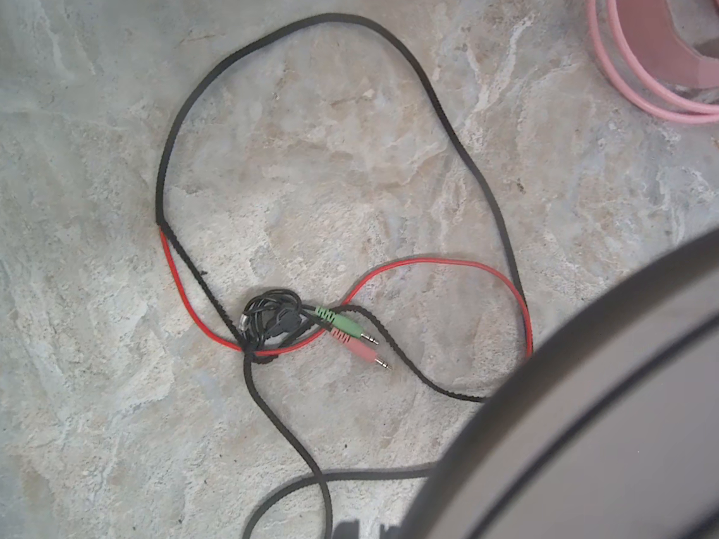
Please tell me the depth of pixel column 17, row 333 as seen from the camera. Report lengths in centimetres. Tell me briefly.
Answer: Looking through the camera, pixel column 17, row 333 is about 26 cm away.
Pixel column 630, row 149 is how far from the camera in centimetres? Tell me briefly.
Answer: Pixel column 630, row 149 sits 34 cm from the camera.
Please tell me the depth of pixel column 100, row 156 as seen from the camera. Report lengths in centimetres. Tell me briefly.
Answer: The z-distance from the camera to pixel column 100, row 156 is 29 cm.
